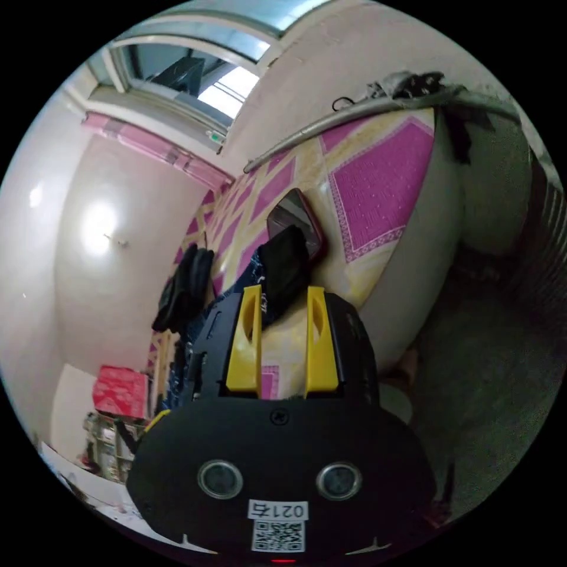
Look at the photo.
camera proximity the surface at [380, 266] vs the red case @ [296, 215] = surface at [380, 266]
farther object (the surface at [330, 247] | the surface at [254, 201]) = surface at [254, 201]
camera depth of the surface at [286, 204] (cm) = 25.1
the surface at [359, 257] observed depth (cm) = 14.0
